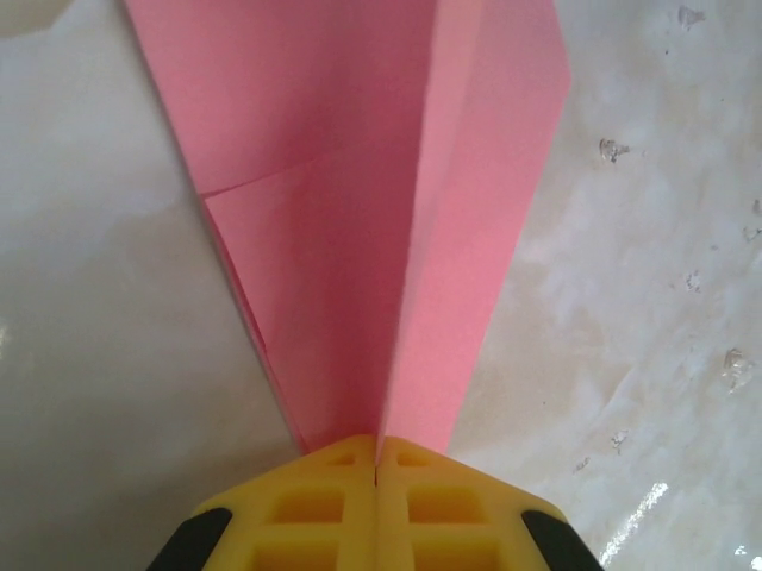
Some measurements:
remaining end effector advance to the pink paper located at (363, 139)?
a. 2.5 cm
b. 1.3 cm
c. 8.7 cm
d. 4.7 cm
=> a
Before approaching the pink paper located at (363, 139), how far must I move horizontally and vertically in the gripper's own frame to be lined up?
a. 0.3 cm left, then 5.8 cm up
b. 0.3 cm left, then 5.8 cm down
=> a
